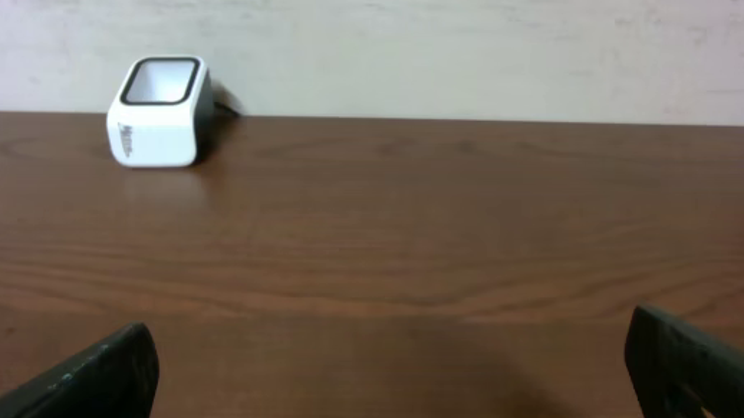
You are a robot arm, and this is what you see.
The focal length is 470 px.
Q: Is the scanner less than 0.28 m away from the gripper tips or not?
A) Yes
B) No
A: B
